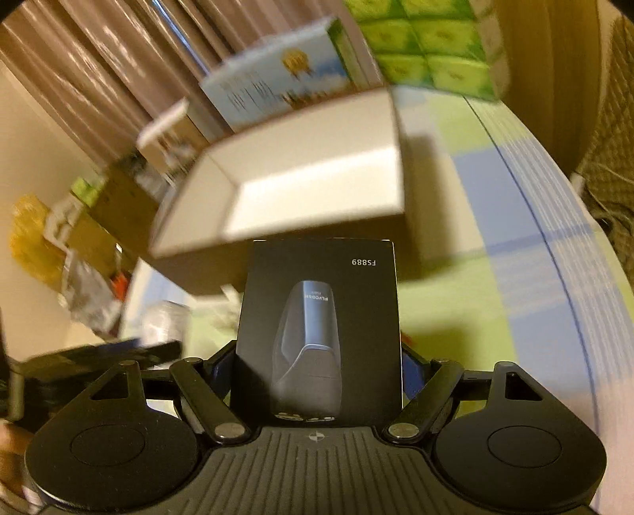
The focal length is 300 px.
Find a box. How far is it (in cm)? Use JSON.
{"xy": [317, 351], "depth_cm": 11.9}
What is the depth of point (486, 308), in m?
0.258
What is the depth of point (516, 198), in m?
0.296
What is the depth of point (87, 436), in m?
0.042
